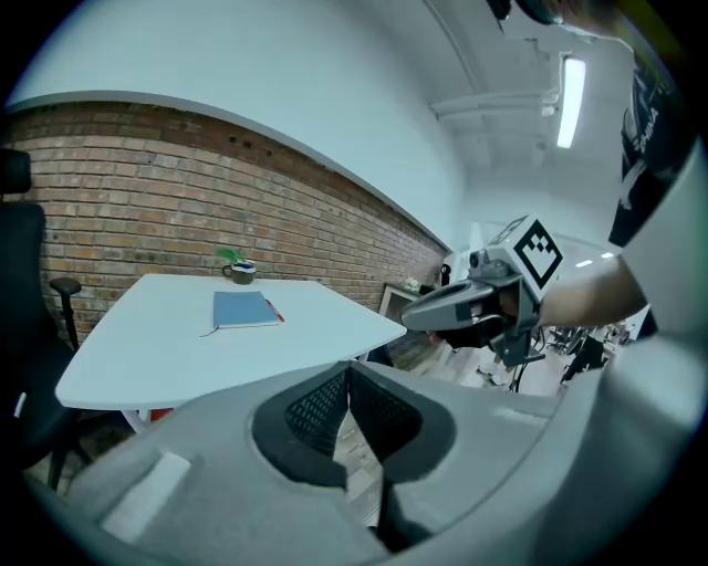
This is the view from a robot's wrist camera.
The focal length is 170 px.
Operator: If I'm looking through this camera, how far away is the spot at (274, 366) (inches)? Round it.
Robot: approximately 10 inches
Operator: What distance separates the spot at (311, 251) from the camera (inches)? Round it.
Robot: approximately 40 inches
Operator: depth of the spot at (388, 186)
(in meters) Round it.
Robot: approximately 1.15 meters
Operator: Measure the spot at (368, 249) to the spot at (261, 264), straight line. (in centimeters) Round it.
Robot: approximately 84 centimeters
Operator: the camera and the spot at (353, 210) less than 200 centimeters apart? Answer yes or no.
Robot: yes
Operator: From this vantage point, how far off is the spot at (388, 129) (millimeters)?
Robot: approximately 993 millimeters
